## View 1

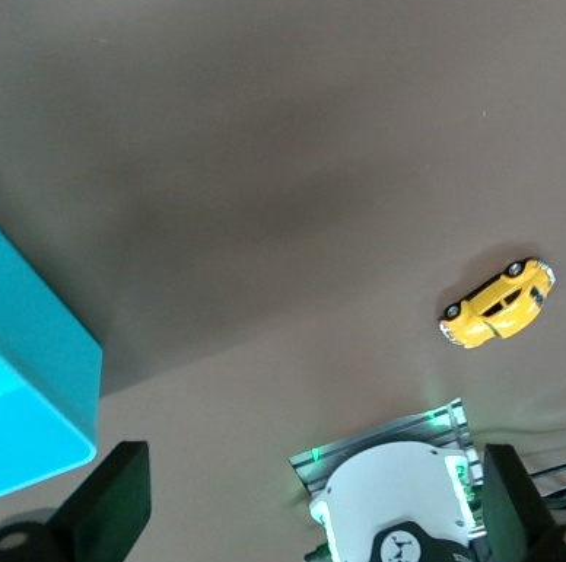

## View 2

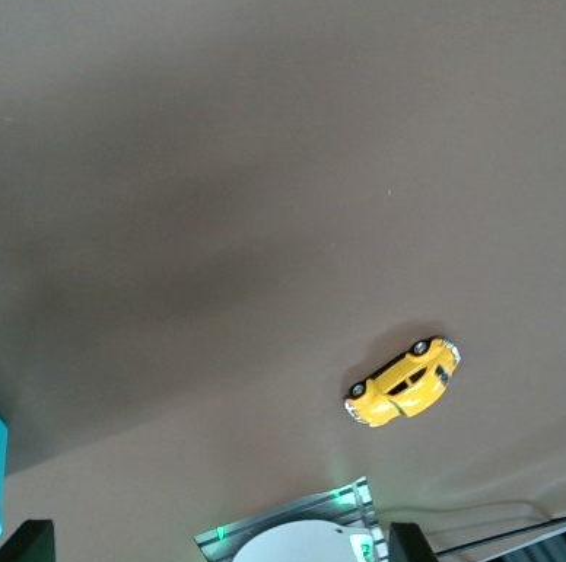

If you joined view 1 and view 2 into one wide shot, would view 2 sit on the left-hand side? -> no
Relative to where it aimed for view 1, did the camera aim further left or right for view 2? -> right
